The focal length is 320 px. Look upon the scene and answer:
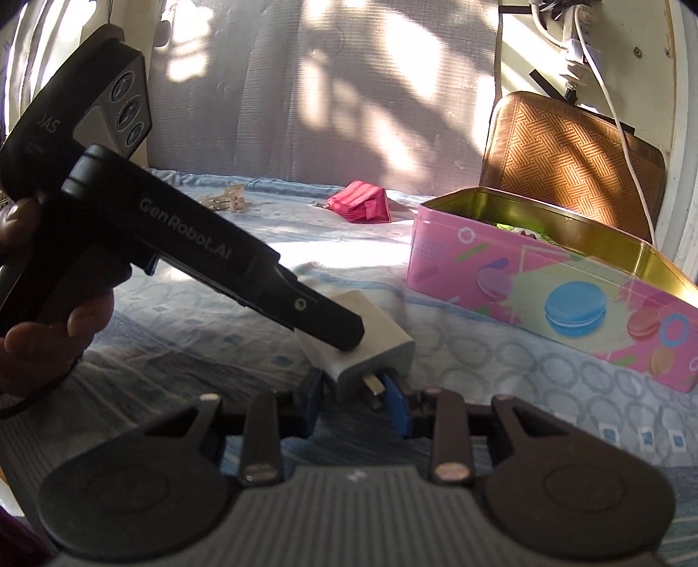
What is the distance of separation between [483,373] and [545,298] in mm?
88

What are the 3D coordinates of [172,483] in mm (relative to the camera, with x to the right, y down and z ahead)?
(-35, 34, 48)

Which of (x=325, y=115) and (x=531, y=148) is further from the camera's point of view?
(x=325, y=115)

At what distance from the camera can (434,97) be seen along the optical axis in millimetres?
448

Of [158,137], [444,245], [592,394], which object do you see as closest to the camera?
[592,394]

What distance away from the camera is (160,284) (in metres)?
0.215

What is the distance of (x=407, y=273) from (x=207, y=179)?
53.9cm

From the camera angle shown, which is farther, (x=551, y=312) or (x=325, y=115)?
(x=325, y=115)

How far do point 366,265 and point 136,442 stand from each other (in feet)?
0.852

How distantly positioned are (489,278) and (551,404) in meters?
0.109

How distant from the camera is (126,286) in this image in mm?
209

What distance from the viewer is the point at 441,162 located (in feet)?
1.632

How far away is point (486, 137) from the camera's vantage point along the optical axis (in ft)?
1.485

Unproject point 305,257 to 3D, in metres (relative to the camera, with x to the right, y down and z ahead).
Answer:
(-0.046, -0.044, 0.300)

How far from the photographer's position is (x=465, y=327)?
220 millimetres

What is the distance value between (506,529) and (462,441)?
0.027m

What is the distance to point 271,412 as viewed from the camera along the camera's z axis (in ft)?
0.261

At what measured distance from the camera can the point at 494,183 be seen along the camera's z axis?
1.563ft

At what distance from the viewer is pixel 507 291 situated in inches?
8.93

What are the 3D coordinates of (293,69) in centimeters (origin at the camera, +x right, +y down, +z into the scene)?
(-11.2, -43.2, 47.9)

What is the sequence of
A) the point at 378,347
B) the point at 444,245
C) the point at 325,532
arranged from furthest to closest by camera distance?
the point at 444,245 > the point at 378,347 > the point at 325,532

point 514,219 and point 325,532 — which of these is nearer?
point 325,532

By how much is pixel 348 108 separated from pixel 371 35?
14.8cm
